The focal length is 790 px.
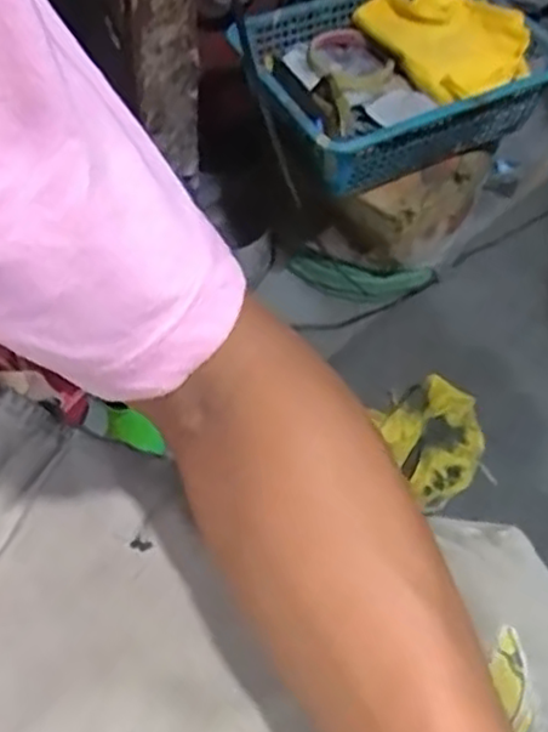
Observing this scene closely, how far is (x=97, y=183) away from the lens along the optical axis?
0.232 meters

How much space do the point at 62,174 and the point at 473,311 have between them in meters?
0.806

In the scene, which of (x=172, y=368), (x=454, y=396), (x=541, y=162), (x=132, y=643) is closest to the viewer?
(x=172, y=368)

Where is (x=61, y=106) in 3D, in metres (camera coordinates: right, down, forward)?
(-0.060, -0.073, 0.223)

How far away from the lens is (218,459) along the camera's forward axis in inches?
11.54

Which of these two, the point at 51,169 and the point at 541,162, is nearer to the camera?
the point at 51,169

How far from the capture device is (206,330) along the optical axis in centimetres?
26.7

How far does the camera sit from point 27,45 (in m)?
0.214

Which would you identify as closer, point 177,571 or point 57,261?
point 57,261

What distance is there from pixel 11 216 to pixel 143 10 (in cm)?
28.1

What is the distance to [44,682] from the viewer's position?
30.9cm

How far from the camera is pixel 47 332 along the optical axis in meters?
0.252

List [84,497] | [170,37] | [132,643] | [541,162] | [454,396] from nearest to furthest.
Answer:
[132,643] < [84,497] < [170,37] < [454,396] < [541,162]

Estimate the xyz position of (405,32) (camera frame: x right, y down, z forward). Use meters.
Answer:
(0.151, -0.382, 0.909)

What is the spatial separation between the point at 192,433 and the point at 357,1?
0.753m

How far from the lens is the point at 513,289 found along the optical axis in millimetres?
994

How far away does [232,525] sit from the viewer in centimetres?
28.8

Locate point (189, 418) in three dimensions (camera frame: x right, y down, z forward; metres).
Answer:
(-0.032, 0.020, 0.299)

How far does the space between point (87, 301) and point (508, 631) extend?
19.5cm

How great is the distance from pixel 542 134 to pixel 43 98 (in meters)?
1.200

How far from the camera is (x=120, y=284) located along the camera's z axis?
0.245 metres

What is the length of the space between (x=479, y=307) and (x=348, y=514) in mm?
759

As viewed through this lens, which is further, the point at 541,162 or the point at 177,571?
the point at 541,162
